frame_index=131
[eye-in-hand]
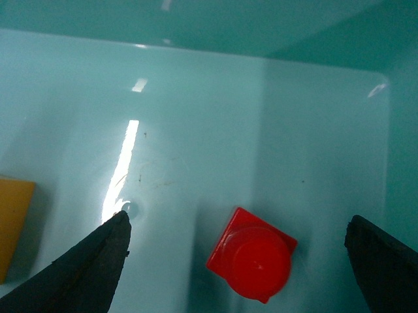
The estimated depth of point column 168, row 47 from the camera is 170 millimeters.
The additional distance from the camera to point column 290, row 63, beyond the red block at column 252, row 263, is 68 millimeters.
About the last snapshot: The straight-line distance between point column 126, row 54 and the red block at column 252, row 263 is 151 millimeters.
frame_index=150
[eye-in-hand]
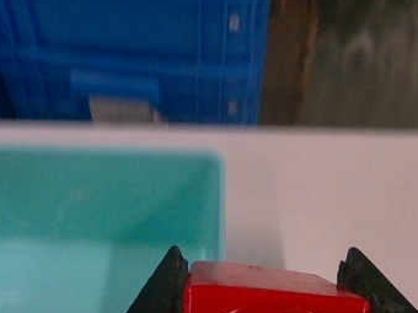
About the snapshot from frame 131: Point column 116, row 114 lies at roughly 171 millimeters from the camera.
